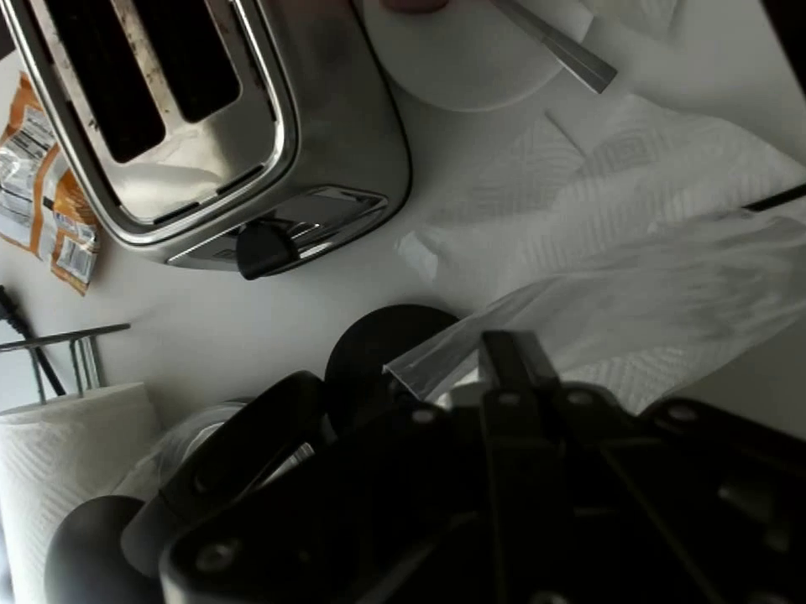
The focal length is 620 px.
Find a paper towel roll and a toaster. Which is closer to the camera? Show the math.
Paper towel roll: at (69, 443), depth ≈ 47.7 cm
Toaster: at (218, 101), depth ≈ 33.8 cm
Compare the depths: 33.8 < 47.7
Closer: toaster
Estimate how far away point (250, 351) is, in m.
0.537
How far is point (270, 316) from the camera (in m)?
0.529
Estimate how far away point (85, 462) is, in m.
0.481
